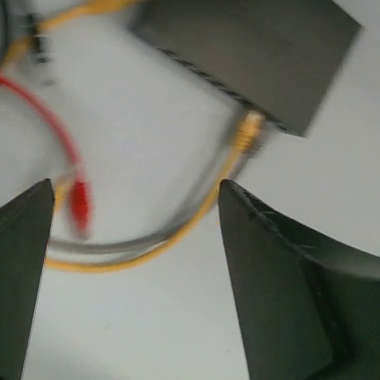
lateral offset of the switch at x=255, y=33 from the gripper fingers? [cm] 8.6 cm right
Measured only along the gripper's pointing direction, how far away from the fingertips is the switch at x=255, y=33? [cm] 15.6 cm
